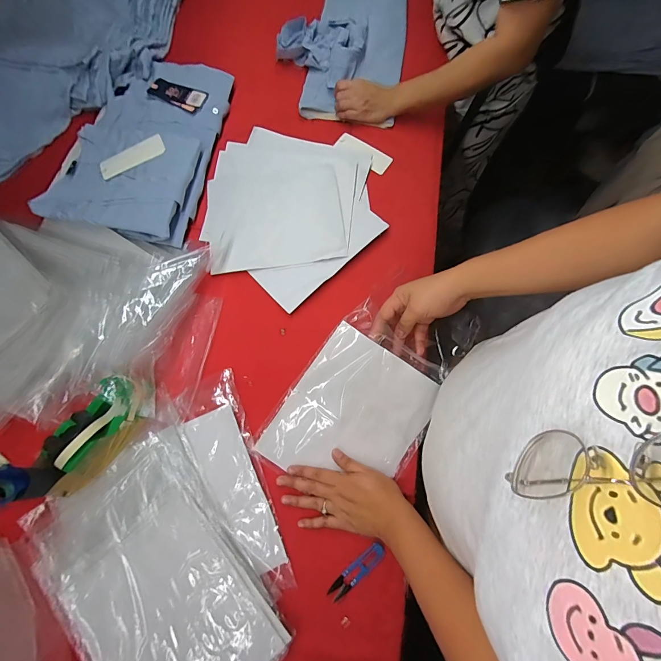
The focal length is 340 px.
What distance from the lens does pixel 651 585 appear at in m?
0.151

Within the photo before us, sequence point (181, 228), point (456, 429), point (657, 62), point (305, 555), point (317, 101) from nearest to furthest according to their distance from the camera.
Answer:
point (456, 429) → point (305, 555) → point (181, 228) → point (317, 101) → point (657, 62)

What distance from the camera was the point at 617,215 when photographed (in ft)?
1.185

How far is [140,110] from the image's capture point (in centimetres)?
69.2

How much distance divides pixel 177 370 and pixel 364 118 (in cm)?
62.6

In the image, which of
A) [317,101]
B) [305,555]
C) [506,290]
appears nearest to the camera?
[506,290]

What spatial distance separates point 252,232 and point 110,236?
10.09 inches

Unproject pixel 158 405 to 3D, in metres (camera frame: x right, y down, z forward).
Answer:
(-0.292, 0.128, 0.575)

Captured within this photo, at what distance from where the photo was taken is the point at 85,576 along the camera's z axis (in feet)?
1.632

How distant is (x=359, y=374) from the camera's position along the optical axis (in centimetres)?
52.6

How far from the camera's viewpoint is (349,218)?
64.3cm

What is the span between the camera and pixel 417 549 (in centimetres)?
42.0

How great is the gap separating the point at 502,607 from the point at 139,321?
0.552m

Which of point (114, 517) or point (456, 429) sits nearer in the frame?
point (456, 429)

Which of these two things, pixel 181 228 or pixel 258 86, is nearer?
pixel 181 228

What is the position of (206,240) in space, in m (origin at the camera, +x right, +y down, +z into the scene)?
(-0.237, -0.173, 0.648)

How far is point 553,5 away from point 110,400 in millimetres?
927

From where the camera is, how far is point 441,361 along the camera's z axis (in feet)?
1.814

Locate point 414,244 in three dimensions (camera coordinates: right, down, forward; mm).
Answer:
(161, -163, 645)

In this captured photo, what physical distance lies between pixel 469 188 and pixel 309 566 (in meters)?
1.166

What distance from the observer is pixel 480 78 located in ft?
2.084

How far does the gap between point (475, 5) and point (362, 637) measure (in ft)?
3.652
